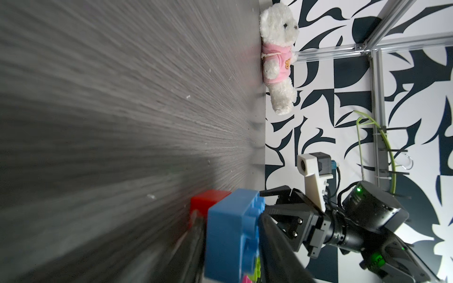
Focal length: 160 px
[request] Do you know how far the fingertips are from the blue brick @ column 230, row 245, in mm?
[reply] 24 millimetres.
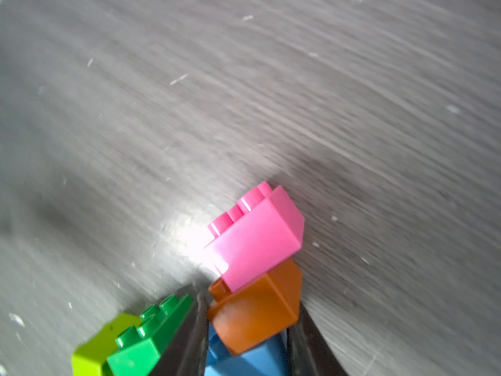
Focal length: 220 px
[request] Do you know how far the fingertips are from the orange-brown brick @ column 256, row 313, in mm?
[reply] 18 millimetres.
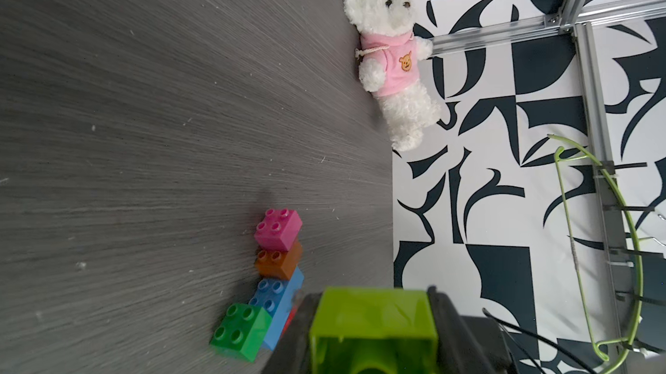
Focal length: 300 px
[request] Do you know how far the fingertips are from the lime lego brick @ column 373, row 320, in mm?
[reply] 20 millimetres.
